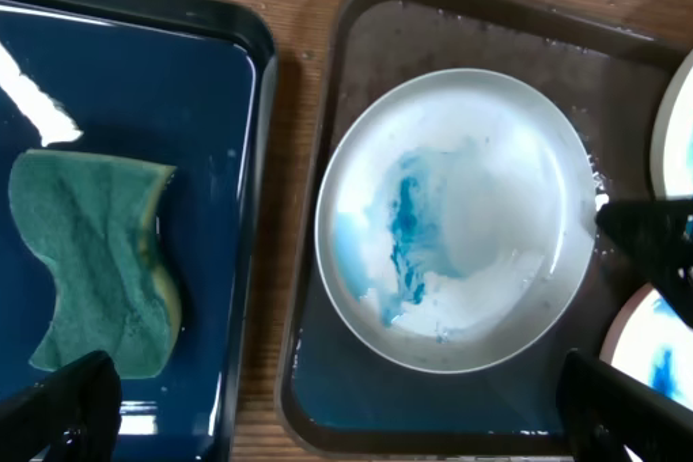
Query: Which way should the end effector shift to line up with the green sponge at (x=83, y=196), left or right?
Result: Confirmed: left.
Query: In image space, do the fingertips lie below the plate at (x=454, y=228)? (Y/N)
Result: Y.
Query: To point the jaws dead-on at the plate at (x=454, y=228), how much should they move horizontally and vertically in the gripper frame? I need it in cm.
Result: The gripper should go 7.3 centimetres to the right and 5.8 centimetres down.
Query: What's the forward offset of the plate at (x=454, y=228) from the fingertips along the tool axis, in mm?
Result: About 180 millimetres along the axis.
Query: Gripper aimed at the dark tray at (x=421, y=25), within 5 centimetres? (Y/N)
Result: N
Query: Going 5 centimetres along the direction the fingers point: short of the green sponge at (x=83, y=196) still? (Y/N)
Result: Y
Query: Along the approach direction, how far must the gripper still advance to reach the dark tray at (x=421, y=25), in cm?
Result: 21.9 centimetres in the pointing direction.
